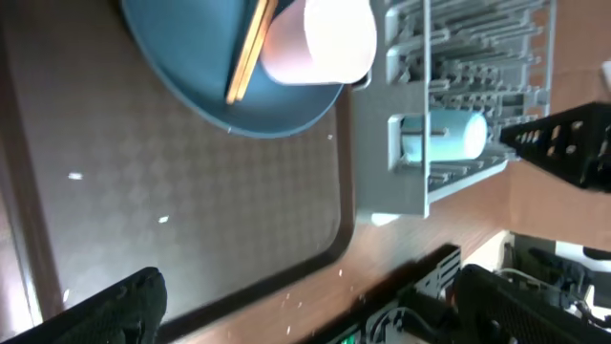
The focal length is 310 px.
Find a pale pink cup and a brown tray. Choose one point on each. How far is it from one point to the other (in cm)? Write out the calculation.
Pale pink cup: pixel (321, 38), depth ≈ 22.3 cm
Brown tray: pixel (138, 190), depth ≈ 23.1 cm
Offset in the image plane ≈ 17.5 cm
Depth offset = 23.1 - 22.3 = 0.8 cm
Distance = √(offset in the image plane² + depth offset²) = √(17.5² + 0.8²) = 17.5 cm
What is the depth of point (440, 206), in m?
0.57
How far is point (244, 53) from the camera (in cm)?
25.6
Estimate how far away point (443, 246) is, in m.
0.59
